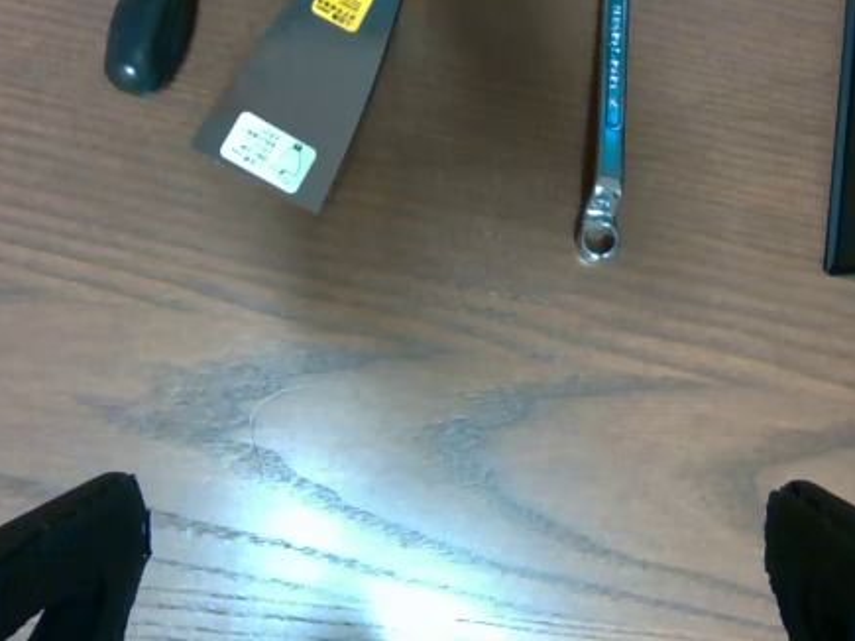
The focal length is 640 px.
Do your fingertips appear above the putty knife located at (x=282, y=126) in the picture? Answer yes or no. No.
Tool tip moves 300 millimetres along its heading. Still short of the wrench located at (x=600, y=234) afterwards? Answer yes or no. No
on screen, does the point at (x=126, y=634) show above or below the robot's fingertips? In the 2D image, the point at (x=126, y=634) is below the robot's fingertips.
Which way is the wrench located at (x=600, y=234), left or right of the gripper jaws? Hmm, right.
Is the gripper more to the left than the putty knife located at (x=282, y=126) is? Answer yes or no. No
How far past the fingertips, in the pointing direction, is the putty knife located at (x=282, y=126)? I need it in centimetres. Around 16 centimetres to go.
